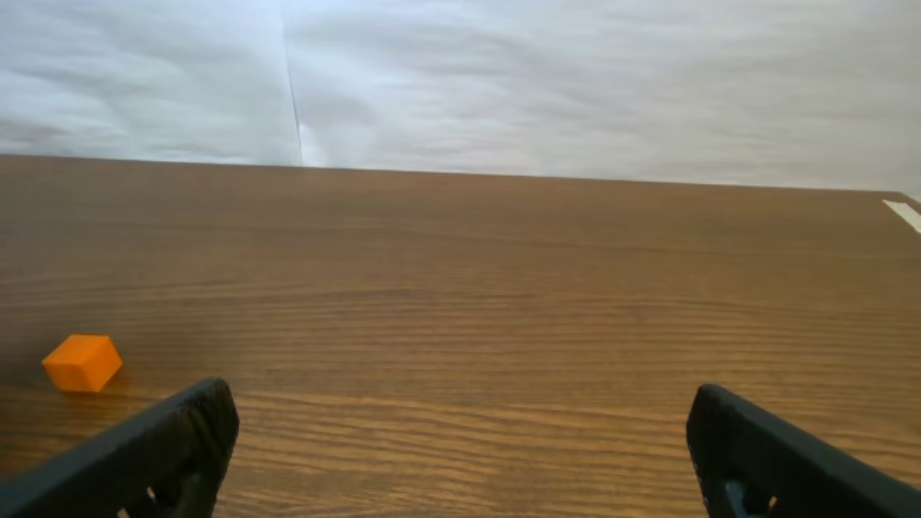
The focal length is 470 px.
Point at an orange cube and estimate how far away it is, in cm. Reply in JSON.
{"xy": [81, 364], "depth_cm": 29.8}
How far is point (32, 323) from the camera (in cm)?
36.5
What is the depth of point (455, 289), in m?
0.415
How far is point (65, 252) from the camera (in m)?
0.448
